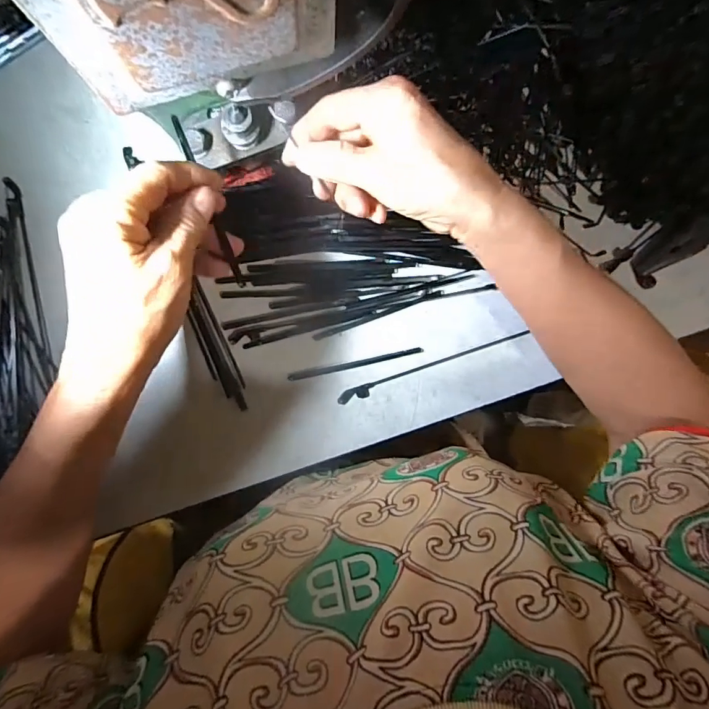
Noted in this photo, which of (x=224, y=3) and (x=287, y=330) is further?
(x=287, y=330)

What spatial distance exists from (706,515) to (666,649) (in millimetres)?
75

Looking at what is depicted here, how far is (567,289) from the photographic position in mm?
260

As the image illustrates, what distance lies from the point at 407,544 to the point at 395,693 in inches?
2.75

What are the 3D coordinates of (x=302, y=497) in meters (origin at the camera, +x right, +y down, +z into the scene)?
(-0.035, 0.097, 0.300)

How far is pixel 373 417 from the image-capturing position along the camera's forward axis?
1.111 feet

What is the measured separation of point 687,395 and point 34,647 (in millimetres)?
414

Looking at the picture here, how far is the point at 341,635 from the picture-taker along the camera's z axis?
0.667 feet

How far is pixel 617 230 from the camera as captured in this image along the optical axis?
0.344 m

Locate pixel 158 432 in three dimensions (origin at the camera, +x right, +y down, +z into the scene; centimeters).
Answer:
(-13.9, 5.6, 31.7)

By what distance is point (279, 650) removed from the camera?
0.666 ft

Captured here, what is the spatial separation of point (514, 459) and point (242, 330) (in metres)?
0.872

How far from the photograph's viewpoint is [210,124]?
0.289 m

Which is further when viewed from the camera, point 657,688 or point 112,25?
point 657,688

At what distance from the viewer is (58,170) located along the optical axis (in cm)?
31.1

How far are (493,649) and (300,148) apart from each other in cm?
27.2

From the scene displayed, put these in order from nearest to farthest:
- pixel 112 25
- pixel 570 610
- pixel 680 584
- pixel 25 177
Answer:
1. pixel 112 25
2. pixel 570 610
3. pixel 680 584
4. pixel 25 177

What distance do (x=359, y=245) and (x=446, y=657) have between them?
0.827 feet

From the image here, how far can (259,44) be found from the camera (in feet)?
0.516

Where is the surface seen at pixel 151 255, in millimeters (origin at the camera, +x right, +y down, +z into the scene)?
(-92, -45, 204)

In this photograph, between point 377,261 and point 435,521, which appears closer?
point 435,521

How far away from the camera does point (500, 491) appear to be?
25.4cm

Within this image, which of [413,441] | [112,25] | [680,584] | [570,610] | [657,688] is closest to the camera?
[112,25]
